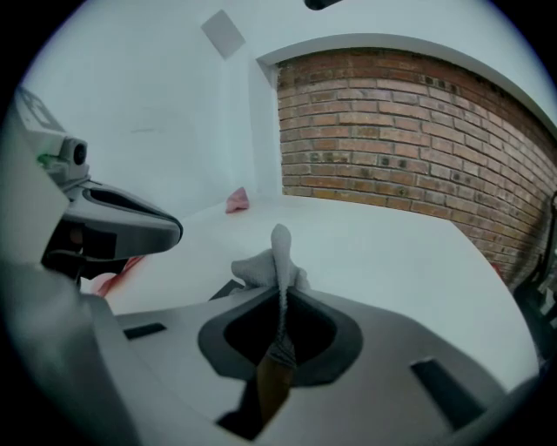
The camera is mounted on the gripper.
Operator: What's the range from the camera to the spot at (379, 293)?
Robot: about 12.1 cm
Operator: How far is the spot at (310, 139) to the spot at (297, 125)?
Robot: about 10.1 cm
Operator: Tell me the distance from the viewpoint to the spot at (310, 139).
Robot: about 56.6 cm
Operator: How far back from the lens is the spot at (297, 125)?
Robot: about 56.4 cm
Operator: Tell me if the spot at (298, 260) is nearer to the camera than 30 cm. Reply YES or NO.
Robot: YES
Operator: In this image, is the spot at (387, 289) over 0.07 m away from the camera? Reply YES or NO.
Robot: YES
